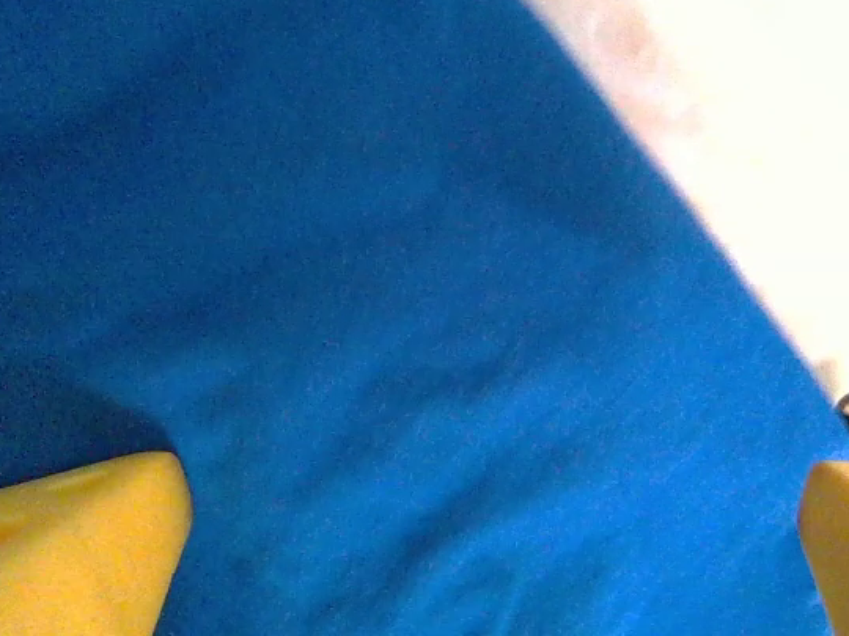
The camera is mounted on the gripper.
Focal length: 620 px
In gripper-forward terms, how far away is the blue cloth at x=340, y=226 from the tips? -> 0.027 metres
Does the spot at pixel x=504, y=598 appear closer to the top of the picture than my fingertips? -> no
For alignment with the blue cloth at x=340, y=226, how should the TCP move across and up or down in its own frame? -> left 0.026 metres and up 0.032 metres
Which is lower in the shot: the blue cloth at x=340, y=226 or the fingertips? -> the fingertips
